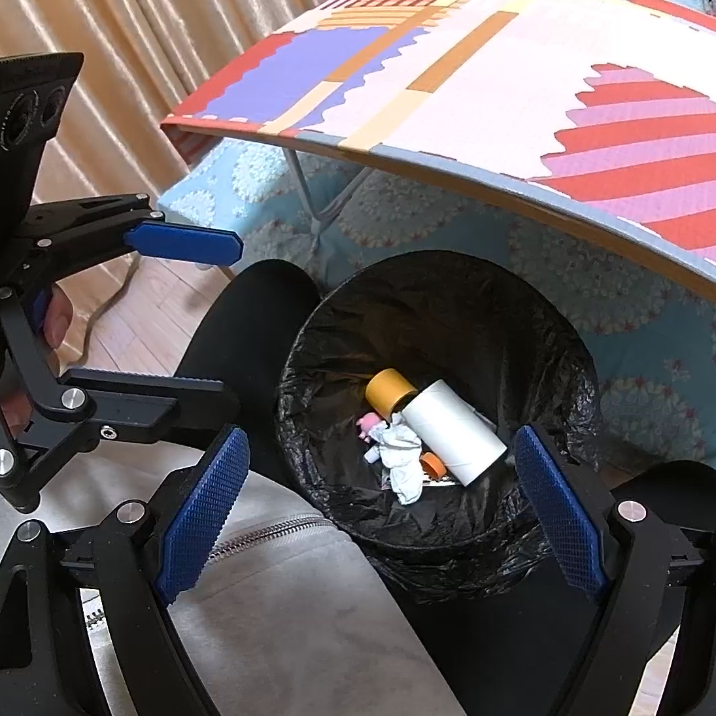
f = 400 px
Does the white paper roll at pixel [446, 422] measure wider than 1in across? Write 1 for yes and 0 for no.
1

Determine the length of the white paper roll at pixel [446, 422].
About 3.9in

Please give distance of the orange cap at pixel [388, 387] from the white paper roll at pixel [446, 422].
About 2.9in

